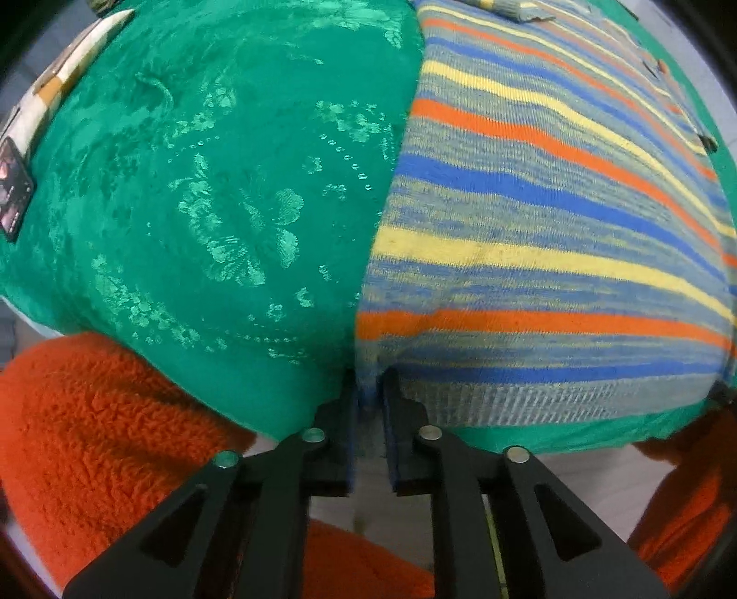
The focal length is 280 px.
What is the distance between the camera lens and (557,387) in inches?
3.97

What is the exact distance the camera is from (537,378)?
10.1cm

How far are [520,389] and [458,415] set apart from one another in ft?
0.096

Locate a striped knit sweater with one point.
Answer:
[529,221]

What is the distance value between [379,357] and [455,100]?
105mm

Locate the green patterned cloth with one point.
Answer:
(207, 184)

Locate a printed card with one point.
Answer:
[46, 101]

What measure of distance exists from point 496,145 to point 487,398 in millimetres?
101

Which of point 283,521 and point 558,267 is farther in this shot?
point 558,267

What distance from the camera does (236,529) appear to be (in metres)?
0.049

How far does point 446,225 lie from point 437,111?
0.045 m

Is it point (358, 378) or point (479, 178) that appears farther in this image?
point (358, 378)

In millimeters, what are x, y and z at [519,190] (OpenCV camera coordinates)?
(58, -43, 88)

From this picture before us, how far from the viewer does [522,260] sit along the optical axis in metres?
0.093

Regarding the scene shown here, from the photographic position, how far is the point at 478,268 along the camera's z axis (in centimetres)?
9.7

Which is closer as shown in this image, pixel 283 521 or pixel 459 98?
pixel 283 521

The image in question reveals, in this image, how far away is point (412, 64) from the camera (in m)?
0.084

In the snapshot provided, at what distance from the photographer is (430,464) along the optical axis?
6.7 cm

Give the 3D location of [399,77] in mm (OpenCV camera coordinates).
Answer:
(14, -91, 87)

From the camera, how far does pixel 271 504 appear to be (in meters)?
0.049
